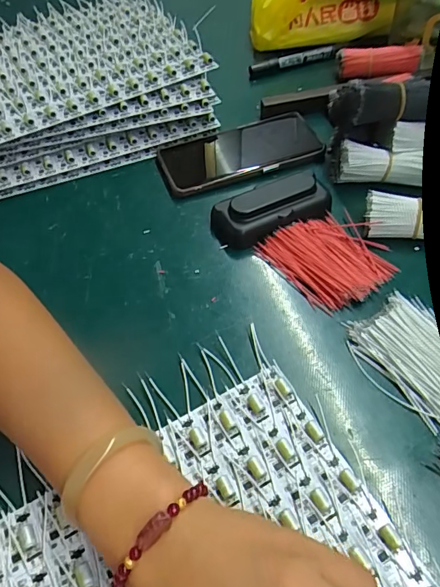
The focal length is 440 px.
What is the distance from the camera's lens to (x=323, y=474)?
27.5cm

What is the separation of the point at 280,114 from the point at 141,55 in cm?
17.2

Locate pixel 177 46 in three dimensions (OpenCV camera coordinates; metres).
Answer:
(-0.049, -0.284, 0.506)

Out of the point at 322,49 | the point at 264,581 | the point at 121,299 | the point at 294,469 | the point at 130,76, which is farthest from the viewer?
the point at 322,49

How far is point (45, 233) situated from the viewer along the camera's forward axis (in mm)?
412

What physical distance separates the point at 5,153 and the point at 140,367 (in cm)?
27.8

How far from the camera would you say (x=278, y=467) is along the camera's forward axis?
278 mm

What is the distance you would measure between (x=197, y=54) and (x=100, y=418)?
425 mm

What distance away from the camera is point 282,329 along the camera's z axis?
0.338 m

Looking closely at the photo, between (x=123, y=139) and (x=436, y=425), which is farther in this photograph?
(x=123, y=139)

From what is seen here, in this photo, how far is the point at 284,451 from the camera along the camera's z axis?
279 mm

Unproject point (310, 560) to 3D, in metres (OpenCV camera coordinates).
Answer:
(0.039, 0.115, 0.189)

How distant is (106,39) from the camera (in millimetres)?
528

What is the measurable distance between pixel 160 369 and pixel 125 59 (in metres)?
0.368

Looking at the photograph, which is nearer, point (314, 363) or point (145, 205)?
point (314, 363)

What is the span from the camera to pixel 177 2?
2.792ft

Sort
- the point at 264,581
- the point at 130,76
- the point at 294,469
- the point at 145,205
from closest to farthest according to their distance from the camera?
the point at 264,581, the point at 294,469, the point at 145,205, the point at 130,76

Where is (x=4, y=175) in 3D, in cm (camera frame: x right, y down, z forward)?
(-21.7, -11.9, 44.2)

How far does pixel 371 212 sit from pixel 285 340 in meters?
0.134

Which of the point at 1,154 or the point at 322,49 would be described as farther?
the point at 322,49

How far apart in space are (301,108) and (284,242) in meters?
0.195

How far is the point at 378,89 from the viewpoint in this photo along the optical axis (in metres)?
0.377

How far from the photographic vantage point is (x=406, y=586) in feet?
0.786
